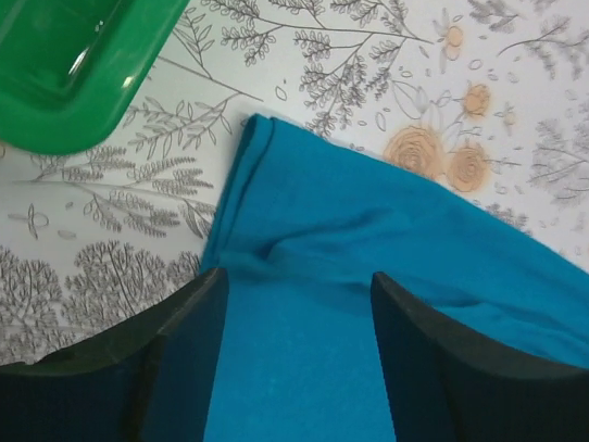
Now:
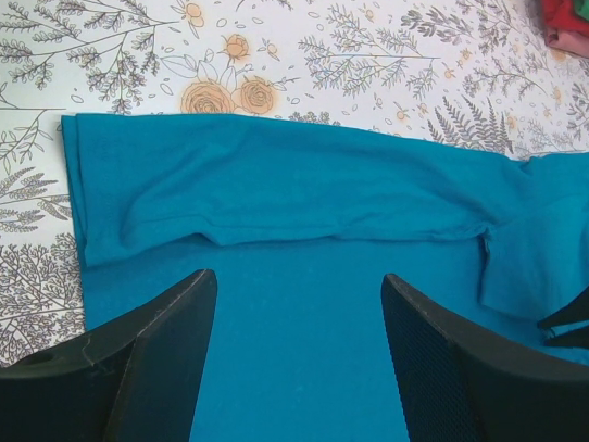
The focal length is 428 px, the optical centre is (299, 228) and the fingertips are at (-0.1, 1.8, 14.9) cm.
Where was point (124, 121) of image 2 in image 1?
[324, 150]
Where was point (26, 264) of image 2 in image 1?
[134, 274]
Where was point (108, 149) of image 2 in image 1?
[289, 177]
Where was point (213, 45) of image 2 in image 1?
[454, 88]
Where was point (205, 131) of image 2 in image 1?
[401, 195]
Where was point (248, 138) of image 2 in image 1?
[439, 220]
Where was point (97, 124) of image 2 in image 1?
[293, 143]
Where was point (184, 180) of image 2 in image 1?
[350, 244]
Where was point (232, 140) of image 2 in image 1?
[422, 216]
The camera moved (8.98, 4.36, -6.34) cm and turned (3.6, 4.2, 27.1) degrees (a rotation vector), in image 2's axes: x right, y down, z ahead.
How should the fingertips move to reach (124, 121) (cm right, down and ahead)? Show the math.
Match in image 1: (324, 150)
Lens distortion: small
Without the rotation = (324, 150) rotated by (-3.6, -4.2, -27.1) degrees = (262, 181)
Parallax in x = 262 - 124 = 138 px
Pixels from centre = 262 - 299 = -37 px
Depth = (focal length * move right - pixels from centre * move ahead) / parallax = (428 * 8.98 - (-37) * (-6.34)) / 138 = (3843.44 - 234.58) / 138 = 3608.86 / 138 = 26.2 cm
Right of the camera = (x - centre x) * depth / focal length = (124 - 299) * 26.2 / 428 = -10.7 cm
Down from the camera = (y - centre y) * depth / focal length = (121 - 228) * 26.2 / 428 = -6.5 cm
Offset = (right, down, depth) - fingertips = (-10.7, -6.5, 26.2) - (-0.1, 1.8, 14.9) = (-10.6, -8.3, 11.3) cm
Would closing now pinch that exact spot? no
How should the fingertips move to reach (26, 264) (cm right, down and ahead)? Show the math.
Match in image 1: (134, 274)
Lens distortion: small
Without the rotation = (134, 274) rotated by (-3.6, -4.2, -27.1) degrees = (143, 383)
Parallax in y = 383 - 264 = 119 px
Pixels from centre = 383 - 228 = 155 px
Depth = (focal length * move down - pixels from centre * move ahead) / parallax = (428 * 4.36 - 155 * (-6.34)) / 119 = (1866.08 - (-982.7)) / 119 = 2848.78 / 119 = 23.9 cm
Right of the camera ≈ -15.4 cm
Down from the camera ≈ 2.0 cm
Offset = (right, down, depth) - fingertips = (-15.4, 2.0, 23.9) - (-0.1, 1.8, 14.9) = (-15.3, 0.2, 9.0) cm
Would closing now pinch that exact spot? no
